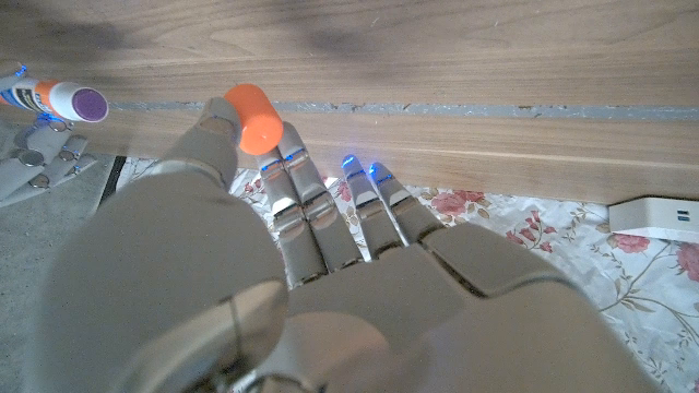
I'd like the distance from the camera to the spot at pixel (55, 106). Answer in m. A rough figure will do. 0.19 m.
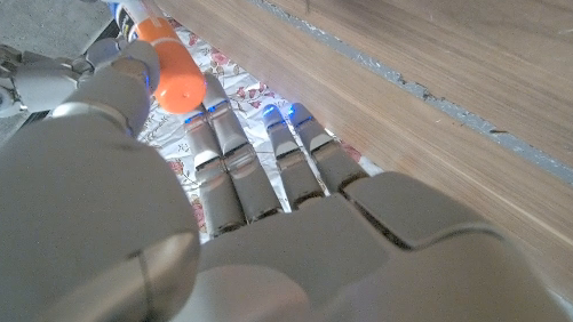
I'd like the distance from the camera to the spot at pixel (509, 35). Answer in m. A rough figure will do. 0.16 m.
